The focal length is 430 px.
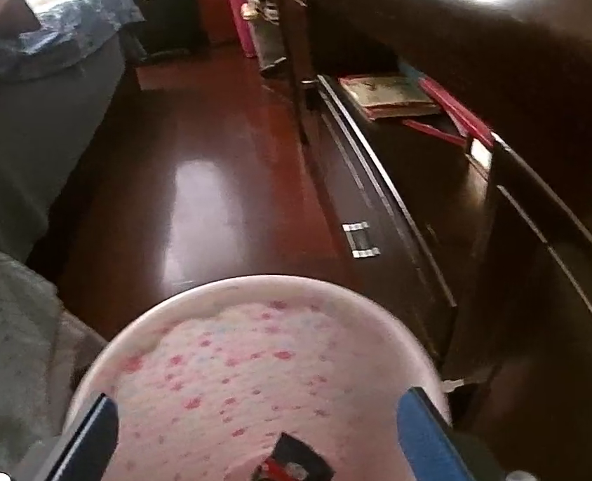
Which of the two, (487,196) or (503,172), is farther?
(487,196)

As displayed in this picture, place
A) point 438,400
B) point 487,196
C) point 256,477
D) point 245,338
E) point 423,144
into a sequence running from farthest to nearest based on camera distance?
point 423,144
point 256,477
point 245,338
point 487,196
point 438,400

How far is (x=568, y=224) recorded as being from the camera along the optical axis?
0.169m

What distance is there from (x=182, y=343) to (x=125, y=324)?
66.1cm

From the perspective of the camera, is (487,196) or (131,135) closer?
(487,196)

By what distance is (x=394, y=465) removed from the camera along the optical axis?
0.277 metres

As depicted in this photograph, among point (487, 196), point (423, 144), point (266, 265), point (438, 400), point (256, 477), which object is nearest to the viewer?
point (438, 400)

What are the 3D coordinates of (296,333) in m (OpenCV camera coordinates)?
(0.001, 0.069, 0.315)

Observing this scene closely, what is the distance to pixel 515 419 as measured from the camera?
0.237 meters

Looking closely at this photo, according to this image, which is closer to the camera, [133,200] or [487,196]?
[487,196]

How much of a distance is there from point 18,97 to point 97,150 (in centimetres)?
75.9

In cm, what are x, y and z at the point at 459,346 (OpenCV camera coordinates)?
(13.6, 8.5, 33.0)

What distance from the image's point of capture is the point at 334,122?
0.701 metres

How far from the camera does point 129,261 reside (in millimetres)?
1044

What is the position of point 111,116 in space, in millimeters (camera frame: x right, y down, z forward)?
(-780, -554, 1690)

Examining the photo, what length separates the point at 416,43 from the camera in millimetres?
289

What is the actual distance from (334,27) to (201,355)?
2.121ft

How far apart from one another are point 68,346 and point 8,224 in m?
0.515

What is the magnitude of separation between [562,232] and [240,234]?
949 mm

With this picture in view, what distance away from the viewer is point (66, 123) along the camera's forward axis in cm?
107.5

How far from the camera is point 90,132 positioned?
1.247m

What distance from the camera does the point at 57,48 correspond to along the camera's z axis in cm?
97.6

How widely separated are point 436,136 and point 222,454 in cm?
48.5
